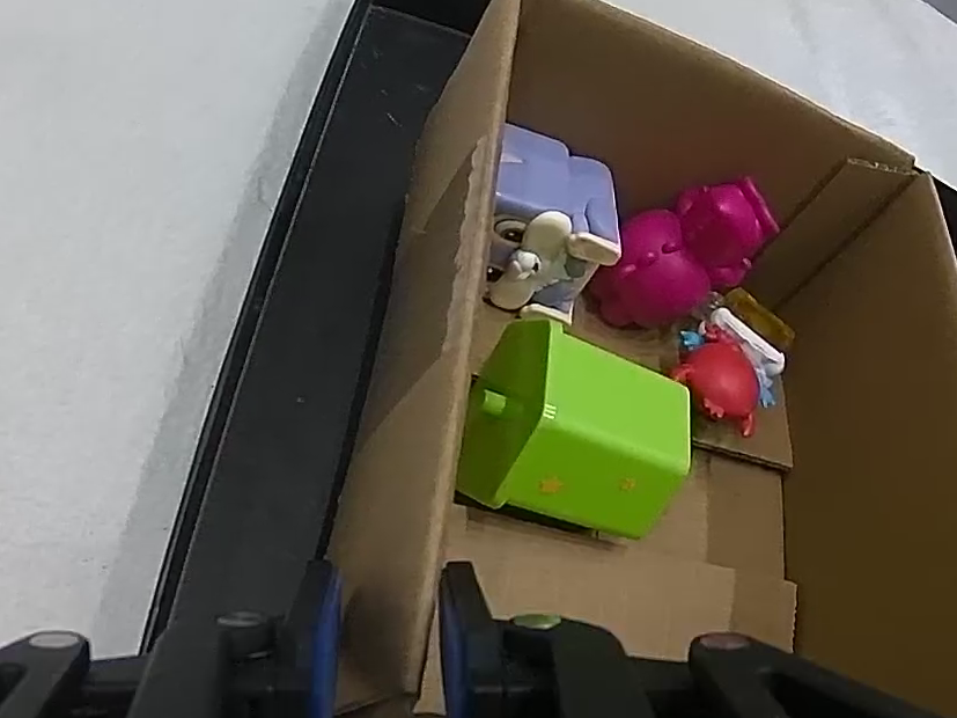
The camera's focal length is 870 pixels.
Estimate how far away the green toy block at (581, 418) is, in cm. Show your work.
Physical size ≈ 4.7 cm
Opposite edges: (557, 523), (599, 346)
Size in the image = √((599 - 557)² + (523 - 346)²) = 182 px
Depth = focal length × physical size / size in the image = 870 × 4.7 / 182 = 22.5 cm
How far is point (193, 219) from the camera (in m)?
0.270
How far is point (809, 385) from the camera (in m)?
0.272
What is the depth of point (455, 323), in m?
0.165
